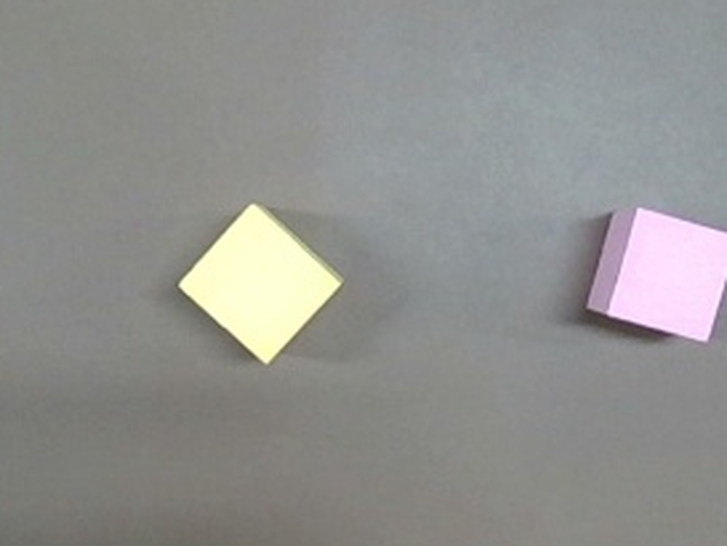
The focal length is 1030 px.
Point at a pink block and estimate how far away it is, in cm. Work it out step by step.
Location: (661, 273)
Endpoints: (647, 325), (677, 220)
Span in pixels = √((677 − 647)² + (325 − 220)²) = 109 px
Actual span ≈ 5.8 cm
Depth = focal length × actual span ÷ span in pixels = 1030 × 5.8 ÷ 109 = 54.8 cm
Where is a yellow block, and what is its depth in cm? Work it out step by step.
Location: (259, 280)
Endpoints: (217, 243), (304, 322)
Span in pixels = √((304 − 217)² + (322 − 243)²) = 118 px
Actual span ≈ 6.2 cm
Depth = focal length × actual span ÷ span in pixels = 1030 × 6.2 ÷ 118 = 54.1 cm
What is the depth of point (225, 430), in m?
0.622
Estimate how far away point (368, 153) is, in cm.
60.0
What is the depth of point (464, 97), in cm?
59.8
